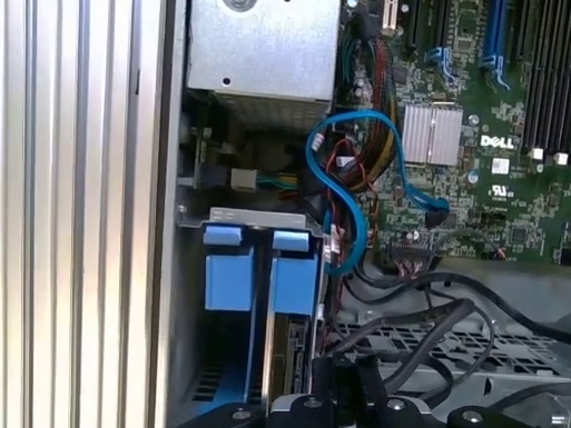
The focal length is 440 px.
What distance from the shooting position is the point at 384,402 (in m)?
0.104

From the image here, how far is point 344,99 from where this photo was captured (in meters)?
0.321

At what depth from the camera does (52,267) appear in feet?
1.173

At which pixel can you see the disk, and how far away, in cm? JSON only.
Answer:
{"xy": [291, 346], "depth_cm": 21.3}

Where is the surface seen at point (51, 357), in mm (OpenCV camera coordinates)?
(-191, 118, 361)

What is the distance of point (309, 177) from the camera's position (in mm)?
287

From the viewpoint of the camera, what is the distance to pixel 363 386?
0.116 m

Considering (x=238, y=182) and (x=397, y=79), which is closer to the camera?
(x=238, y=182)

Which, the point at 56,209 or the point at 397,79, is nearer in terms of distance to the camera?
the point at 397,79

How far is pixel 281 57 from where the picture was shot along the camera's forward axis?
192 mm

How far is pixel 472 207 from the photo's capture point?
34.0cm

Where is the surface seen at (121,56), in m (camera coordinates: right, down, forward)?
(-0.126, -0.122, 0.352)

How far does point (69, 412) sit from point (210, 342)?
147 mm

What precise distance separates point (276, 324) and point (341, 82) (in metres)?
0.179

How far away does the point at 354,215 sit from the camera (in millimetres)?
237

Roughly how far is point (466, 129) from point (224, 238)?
0.227 meters

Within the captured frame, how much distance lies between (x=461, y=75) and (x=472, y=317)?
7.67 inches

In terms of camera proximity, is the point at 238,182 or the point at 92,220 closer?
the point at 238,182
